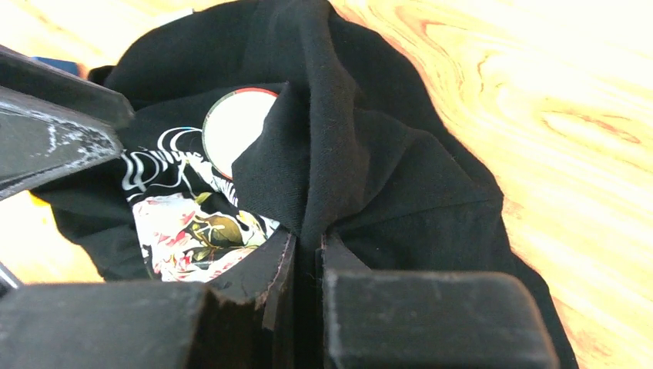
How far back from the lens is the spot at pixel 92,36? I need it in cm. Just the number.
28.7
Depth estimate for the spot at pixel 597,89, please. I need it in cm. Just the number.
17.2
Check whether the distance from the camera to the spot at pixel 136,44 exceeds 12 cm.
Yep
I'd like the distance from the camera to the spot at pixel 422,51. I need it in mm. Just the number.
200
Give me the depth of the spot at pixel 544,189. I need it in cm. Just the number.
18.2
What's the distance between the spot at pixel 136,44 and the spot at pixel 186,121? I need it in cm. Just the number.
6.9
